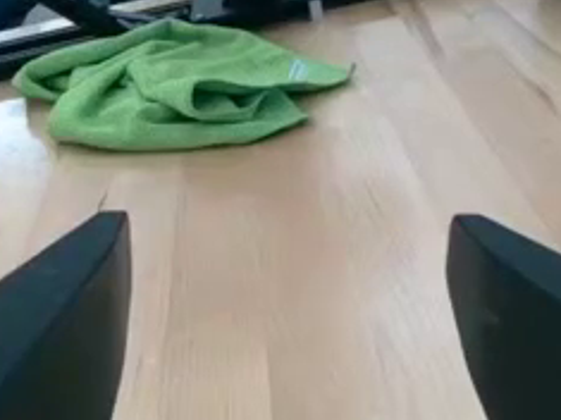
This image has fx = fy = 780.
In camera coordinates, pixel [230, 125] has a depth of 54.0 cm.
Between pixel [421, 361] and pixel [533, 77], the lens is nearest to pixel [421, 361].
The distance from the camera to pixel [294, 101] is 57.8 cm.
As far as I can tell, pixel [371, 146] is 49.5 cm from the camera.
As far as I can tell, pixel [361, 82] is 58.3 cm from the camera.
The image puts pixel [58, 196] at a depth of 52.2 cm.
